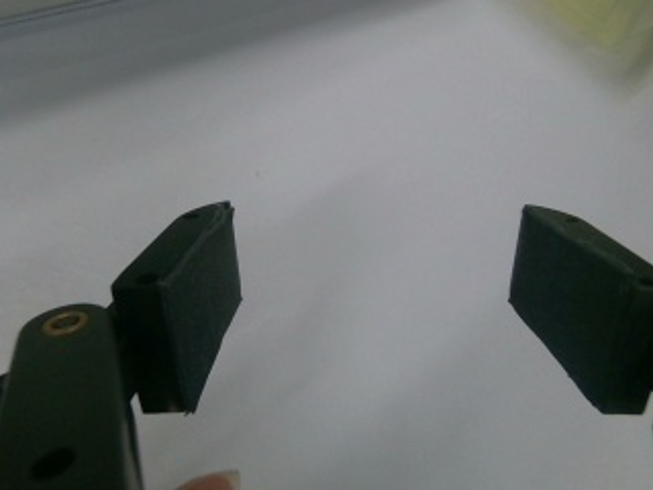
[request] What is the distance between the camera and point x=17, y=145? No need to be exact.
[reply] 6 in
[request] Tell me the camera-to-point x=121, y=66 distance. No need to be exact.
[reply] 7 in
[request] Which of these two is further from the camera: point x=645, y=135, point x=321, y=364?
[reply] Point x=645, y=135
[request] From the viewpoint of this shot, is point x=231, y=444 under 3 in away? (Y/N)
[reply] N
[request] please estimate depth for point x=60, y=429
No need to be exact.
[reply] 2 in
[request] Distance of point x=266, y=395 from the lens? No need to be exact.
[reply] 6 in
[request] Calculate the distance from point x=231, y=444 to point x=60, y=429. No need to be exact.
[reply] 4 in
